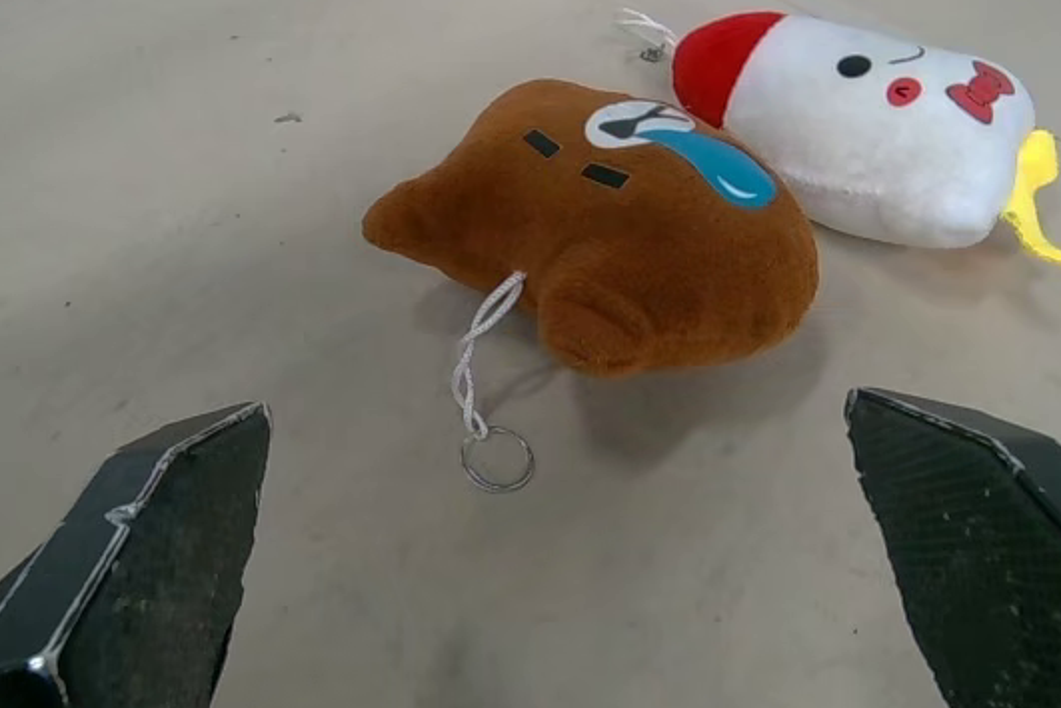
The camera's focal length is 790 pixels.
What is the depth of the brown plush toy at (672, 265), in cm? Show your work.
True size ≈ 8.8 cm
Opposite edges: (466, 137), (783, 335)
Size in pixels = √((783 − 466)² + (335 − 137)²) = 374 px
Distance = focal length × true size ÷ size in pixels = 790 × 8.8 ÷ 374 = 18.6 cm
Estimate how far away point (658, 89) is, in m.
0.275
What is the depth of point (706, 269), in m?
0.171
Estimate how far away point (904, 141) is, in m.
0.208
